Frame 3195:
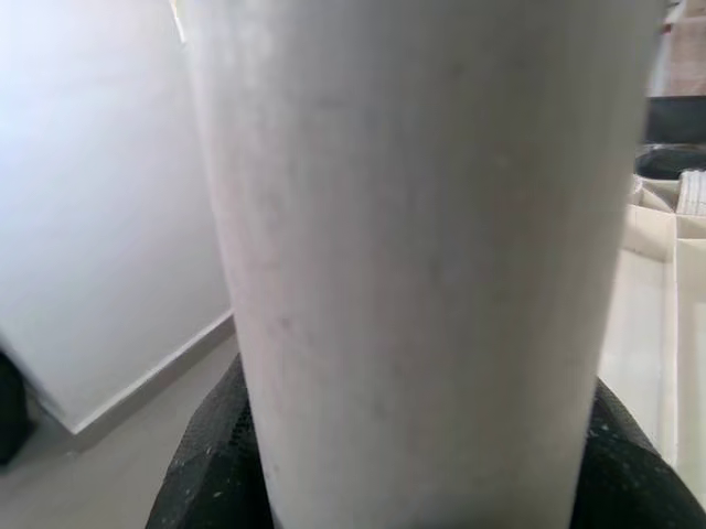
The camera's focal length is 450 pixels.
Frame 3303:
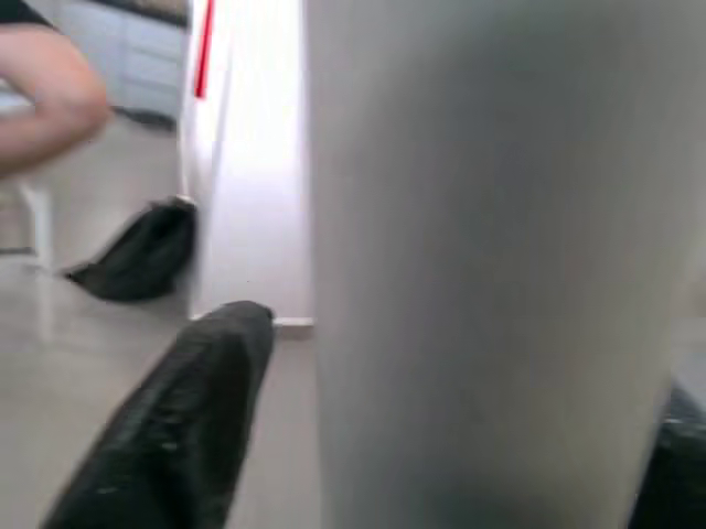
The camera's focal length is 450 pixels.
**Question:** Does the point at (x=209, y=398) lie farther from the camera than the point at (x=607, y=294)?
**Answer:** yes

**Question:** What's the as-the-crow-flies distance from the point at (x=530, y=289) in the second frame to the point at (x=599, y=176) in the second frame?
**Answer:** 1.2 centimetres

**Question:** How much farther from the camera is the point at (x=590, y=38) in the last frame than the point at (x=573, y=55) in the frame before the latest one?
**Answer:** 2.5 centimetres

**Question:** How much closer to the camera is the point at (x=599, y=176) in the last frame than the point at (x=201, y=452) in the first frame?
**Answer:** 2.0 centimetres

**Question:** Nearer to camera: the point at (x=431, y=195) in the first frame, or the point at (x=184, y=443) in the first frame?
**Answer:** the point at (x=431, y=195) in the first frame

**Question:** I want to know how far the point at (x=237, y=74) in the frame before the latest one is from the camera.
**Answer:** 4.9 centimetres

